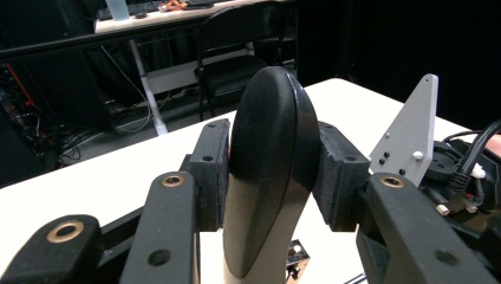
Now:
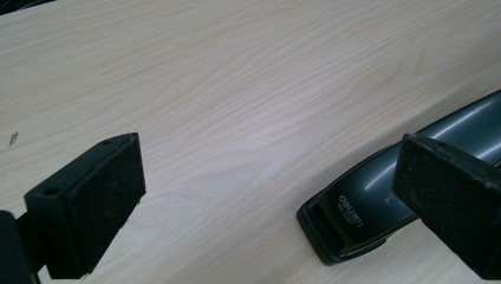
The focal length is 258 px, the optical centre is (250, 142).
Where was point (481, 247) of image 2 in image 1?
on the gripper
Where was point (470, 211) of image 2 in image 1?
on the gripper
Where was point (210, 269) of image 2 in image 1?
out of view
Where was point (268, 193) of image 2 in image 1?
out of view
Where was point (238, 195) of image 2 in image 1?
out of view
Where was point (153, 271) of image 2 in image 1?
out of view
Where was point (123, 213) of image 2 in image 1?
on the gripper
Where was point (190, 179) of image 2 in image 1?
out of view
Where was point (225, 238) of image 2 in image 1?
out of view
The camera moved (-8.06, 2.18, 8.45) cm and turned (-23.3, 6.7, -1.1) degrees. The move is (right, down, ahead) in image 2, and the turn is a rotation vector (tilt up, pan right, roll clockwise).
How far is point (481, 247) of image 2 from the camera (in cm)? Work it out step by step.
Same point in image 1: it moves with the camera, so can't triangulate
Depth ≈ 6.5 cm
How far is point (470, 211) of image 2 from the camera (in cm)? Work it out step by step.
Same point in image 1: it moves with the camera, so can't triangulate
Depth ≈ 6.7 cm
